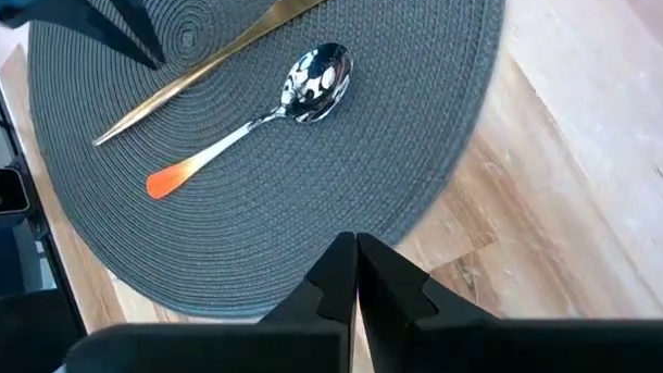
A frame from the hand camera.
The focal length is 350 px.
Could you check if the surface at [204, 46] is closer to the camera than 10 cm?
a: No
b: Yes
a
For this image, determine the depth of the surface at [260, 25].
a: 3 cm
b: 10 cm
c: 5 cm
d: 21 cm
d
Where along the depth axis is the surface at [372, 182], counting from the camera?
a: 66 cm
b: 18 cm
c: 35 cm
b
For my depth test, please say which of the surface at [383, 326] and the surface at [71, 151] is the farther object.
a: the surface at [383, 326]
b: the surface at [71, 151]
b
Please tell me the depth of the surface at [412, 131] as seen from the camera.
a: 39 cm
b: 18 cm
b
